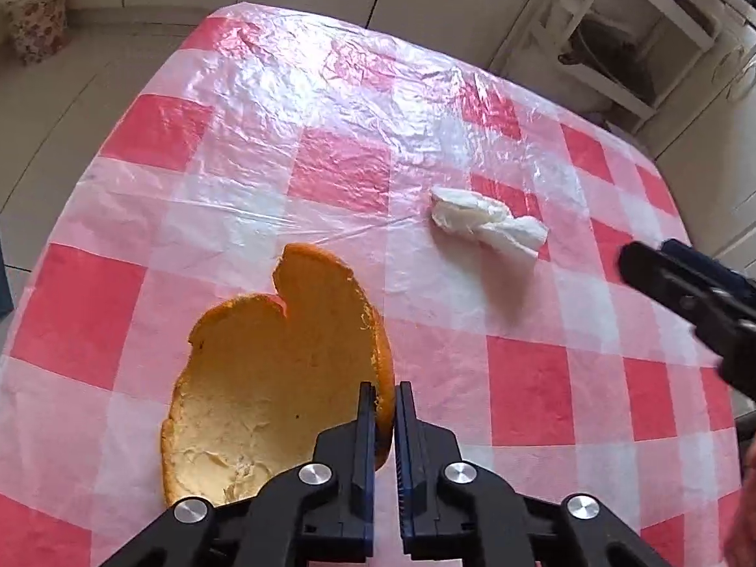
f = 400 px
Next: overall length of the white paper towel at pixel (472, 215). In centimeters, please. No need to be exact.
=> 7 cm.
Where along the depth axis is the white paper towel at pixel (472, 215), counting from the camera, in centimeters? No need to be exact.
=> 21 cm.
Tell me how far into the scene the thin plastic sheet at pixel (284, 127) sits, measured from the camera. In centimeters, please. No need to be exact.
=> 21 cm.
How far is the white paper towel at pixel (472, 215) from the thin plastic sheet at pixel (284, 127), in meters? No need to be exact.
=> 0.12 m.
